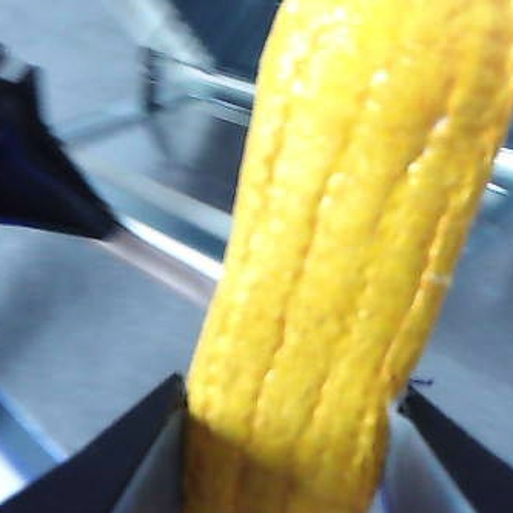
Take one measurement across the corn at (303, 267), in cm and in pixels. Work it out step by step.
Real span: about 3.3 cm
Opposite edges: (230, 242), (437, 314)
Span in pixels = sqrt((437 - 230)^2 + (314 - 242)^2) = 219 px
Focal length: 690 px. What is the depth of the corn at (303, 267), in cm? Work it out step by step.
Depth = focal length * real span / span in pixels = 690 * 3.3 / 219 = 10.4 cm
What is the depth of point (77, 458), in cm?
9.4
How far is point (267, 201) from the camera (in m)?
0.10
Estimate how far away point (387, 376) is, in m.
0.11
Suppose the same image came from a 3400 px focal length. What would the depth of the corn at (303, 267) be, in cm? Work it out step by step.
Depth = focal length * real span / span in pixels = 3400 * 3.3 / 219 = 51.2 cm
